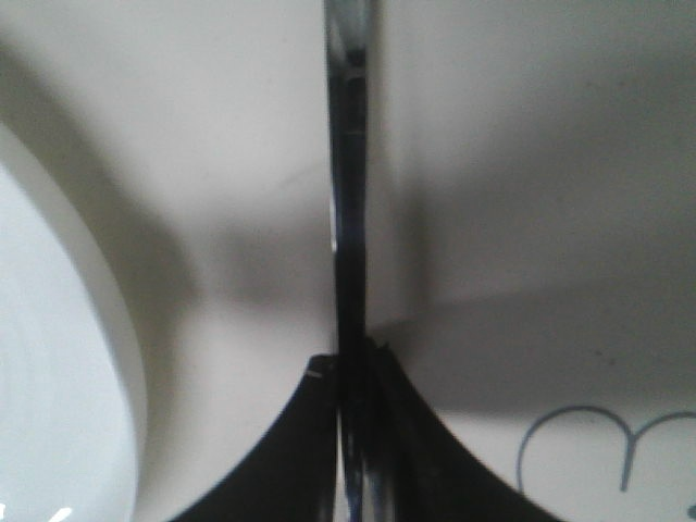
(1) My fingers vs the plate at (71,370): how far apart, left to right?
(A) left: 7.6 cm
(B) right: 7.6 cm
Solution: A
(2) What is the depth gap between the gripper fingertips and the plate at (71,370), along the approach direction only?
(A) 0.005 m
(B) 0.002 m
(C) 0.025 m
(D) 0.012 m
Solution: C
